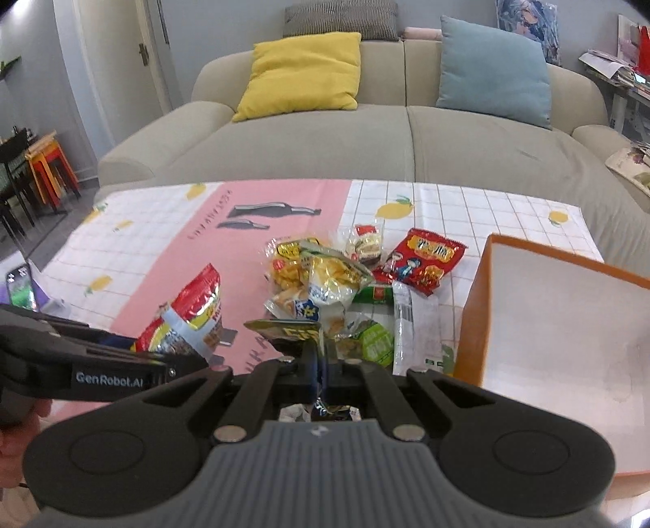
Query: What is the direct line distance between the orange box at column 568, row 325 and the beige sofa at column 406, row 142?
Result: 23.8 in
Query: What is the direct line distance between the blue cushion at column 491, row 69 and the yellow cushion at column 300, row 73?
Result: 27.2 in
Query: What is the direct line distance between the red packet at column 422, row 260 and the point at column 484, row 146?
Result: 20.1 in
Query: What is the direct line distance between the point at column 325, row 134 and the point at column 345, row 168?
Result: 7.8 in
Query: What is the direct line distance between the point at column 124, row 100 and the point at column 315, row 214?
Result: 103.6 in
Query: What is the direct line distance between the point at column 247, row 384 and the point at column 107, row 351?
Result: 3.1 in
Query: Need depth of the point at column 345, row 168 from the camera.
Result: 24.7 in
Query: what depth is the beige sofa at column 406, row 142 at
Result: 28.2 in
